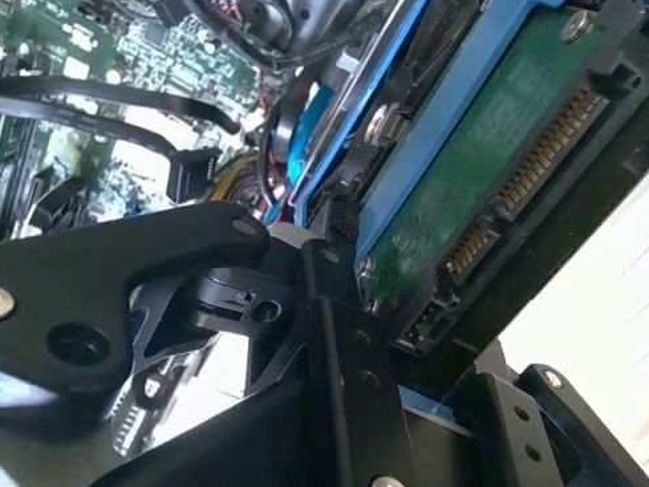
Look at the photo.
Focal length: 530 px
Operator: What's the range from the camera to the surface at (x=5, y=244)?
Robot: About 75 mm
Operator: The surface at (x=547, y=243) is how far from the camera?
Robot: About 90 mm
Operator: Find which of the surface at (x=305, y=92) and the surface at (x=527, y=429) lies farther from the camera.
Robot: The surface at (x=305, y=92)
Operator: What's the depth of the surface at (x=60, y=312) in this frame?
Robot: About 69 mm
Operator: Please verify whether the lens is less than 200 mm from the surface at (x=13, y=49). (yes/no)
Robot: No
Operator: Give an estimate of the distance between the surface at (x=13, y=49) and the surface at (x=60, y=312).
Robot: About 331 mm
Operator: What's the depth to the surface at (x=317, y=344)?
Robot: About 86 mm
